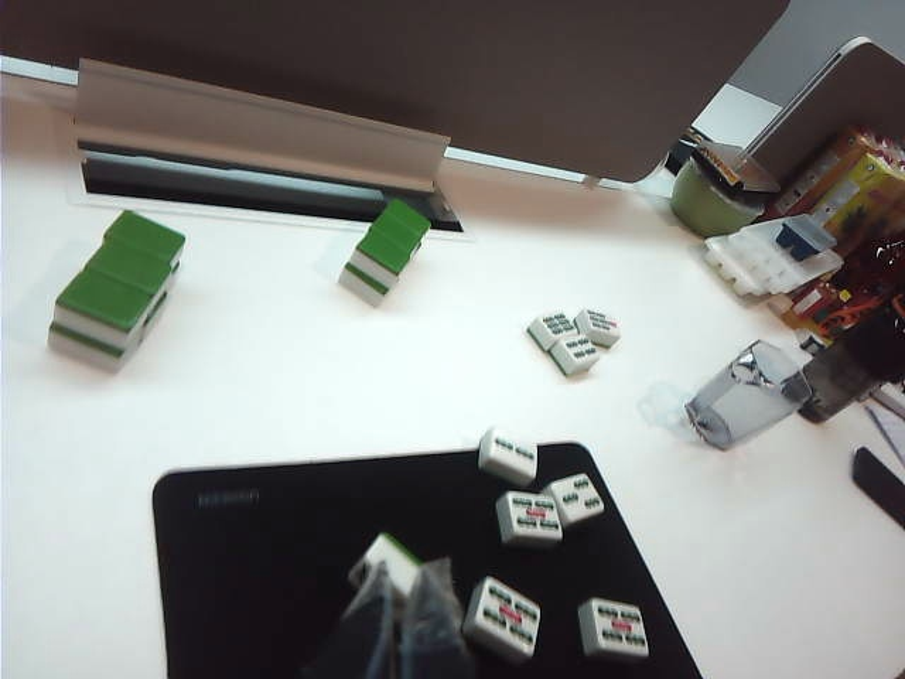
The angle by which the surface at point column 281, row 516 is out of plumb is 89°.
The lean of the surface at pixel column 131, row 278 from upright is 89°.
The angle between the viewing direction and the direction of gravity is 51°.
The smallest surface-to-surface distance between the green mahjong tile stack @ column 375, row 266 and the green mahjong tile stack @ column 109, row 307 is 142 mm.
